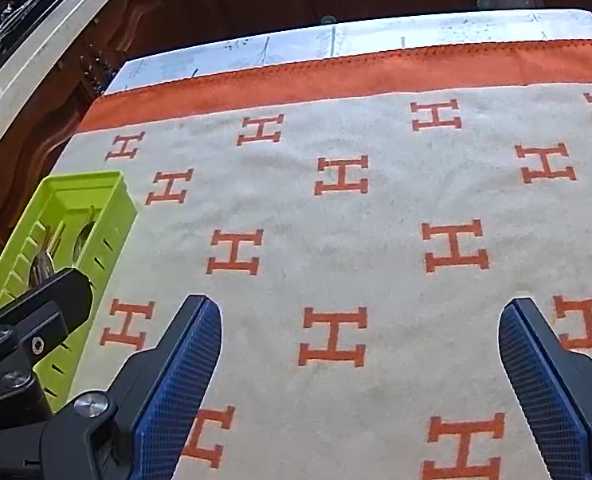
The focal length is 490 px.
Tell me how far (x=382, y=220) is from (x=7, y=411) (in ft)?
1.051

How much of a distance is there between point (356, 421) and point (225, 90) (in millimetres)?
406

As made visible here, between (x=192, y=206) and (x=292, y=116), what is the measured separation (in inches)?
5.43

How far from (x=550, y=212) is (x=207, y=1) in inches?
38.87

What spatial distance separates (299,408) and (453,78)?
0.350 m

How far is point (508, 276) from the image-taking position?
0.318 meters

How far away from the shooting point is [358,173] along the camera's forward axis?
0.414 metres

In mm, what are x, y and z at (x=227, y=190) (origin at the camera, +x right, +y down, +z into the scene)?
(-64, -45, 447)

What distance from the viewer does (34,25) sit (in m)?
0.666

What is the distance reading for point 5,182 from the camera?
22.43 inches

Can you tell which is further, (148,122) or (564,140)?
(148,122)

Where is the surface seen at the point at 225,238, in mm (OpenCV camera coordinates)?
(-60, -1, 414)

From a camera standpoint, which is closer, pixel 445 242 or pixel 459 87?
pixel 445 242

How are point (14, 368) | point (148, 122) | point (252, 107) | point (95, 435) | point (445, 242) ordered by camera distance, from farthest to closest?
point (148, 122) → point (252, 107) → point (445, 242) → point (14, 368) → point (95, 435)

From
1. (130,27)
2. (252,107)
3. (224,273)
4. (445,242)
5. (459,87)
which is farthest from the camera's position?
(130,27)

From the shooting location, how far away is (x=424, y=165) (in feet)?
1.310

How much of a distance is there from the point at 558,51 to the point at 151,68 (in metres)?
0.537

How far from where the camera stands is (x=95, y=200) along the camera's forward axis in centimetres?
47.3

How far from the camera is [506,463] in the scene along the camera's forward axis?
9.70 inches

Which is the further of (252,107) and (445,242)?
(252,107)

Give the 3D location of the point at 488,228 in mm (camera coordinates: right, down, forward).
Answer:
(143, -7, 346)

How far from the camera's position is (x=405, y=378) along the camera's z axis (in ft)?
0.981

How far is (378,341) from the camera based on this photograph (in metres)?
0.320
